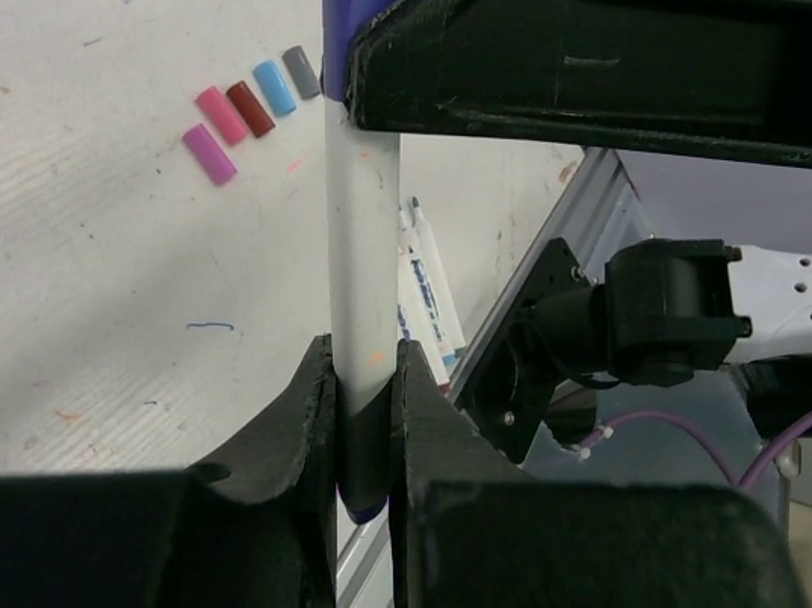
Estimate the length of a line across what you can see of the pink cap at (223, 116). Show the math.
Physical span ~ 2.9 cm
Edges: (204, 92), (241, 139)
Apparent span = sqrt((241 - 204)**2 + (139 - 92)**2) = 60 px
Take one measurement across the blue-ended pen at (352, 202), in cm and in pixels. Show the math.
Physical span ~ 1.2 cm
Edges: (328, 202), (396, 202)
Apparent span = 396 - 328 = 68 px
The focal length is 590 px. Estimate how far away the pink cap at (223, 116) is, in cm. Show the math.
Distance from the camera = focal length * physical span / apparent span = 590 * 2.9 / 60 = 28.5 cm
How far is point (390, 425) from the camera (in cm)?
11.2
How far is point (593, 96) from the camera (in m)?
0.09
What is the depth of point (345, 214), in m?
0.10
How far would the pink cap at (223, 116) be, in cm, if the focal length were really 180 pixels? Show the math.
Distance from the camera = focal length * physical span / apparent span = 180 * 2.9 / 60 = 8.7 cm
